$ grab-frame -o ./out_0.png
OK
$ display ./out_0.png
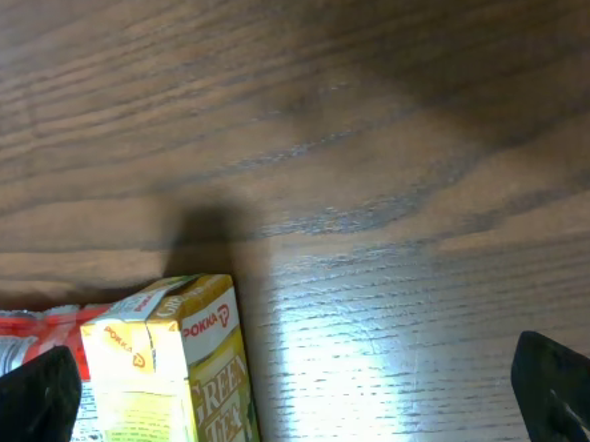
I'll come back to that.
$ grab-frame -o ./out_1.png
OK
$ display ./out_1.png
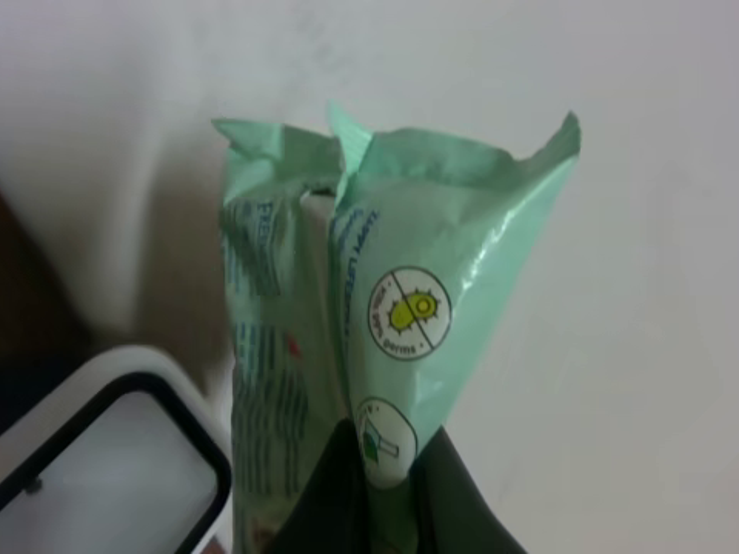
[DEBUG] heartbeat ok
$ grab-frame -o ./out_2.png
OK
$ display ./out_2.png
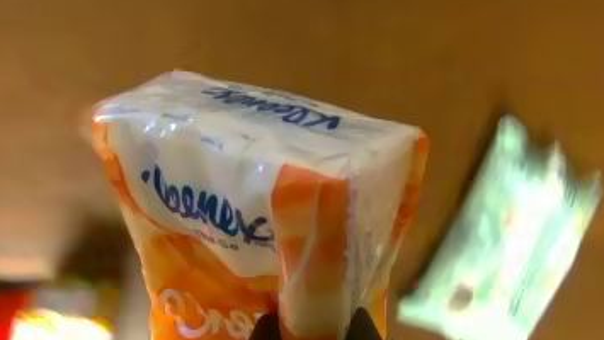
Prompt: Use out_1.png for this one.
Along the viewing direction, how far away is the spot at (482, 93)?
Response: 5.8 inches

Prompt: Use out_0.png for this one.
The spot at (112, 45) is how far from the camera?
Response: 7.4 inches

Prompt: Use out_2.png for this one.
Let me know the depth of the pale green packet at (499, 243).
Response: 13.8 inches

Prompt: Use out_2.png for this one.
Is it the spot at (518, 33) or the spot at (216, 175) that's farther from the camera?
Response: the spot at (518, 33)

